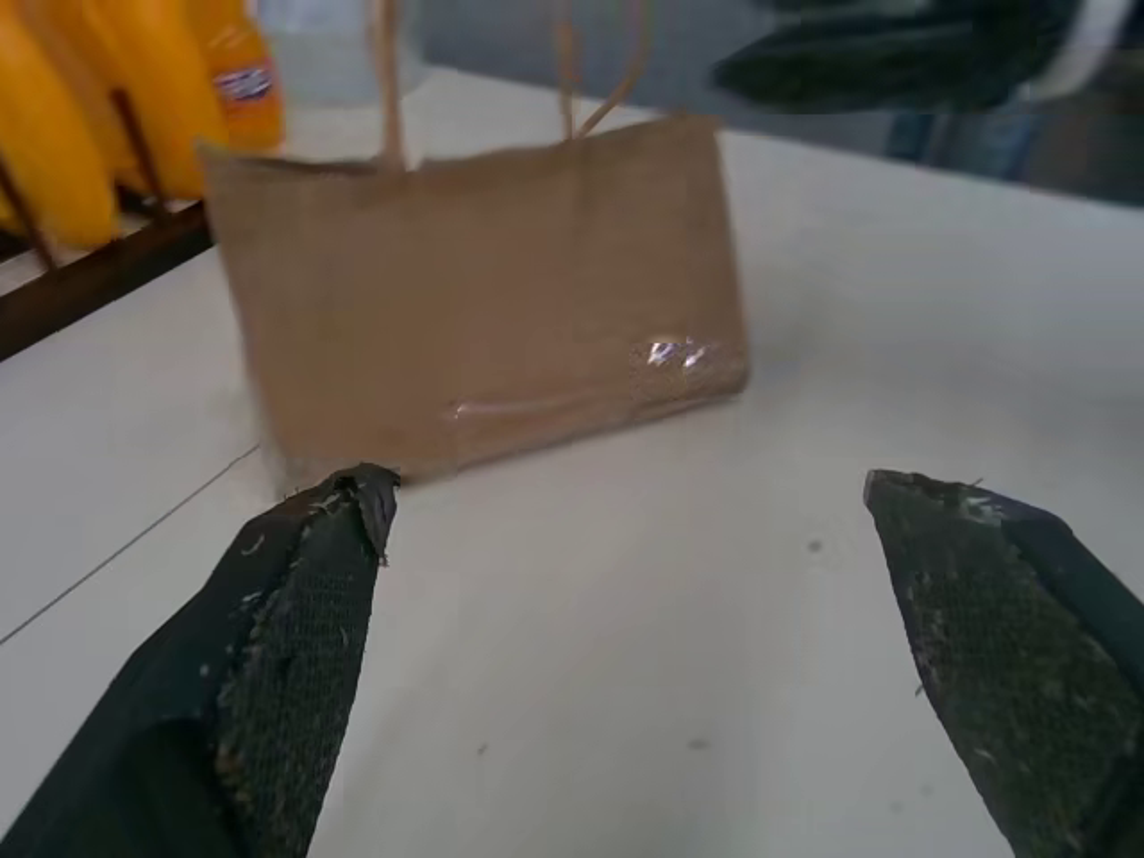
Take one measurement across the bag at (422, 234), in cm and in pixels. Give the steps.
True span ≈ 20.6 cm
Endpoints: (228, 284), (720, 159)
Span in pixels = √((720 - 228)² + (284 - 159)²) = 508 px
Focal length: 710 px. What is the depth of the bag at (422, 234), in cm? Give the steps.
Depth = focal length × true span / span in pixels = 710 × 20.6 / 508 = 28.8 cm
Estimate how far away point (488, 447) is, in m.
0.294
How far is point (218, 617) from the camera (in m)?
0.063
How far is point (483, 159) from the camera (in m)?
0.273
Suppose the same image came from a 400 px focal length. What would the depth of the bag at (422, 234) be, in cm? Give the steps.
Depth = focal length × true span / span in pixels = 400 × 20.6 / 508 = 16.2 cm
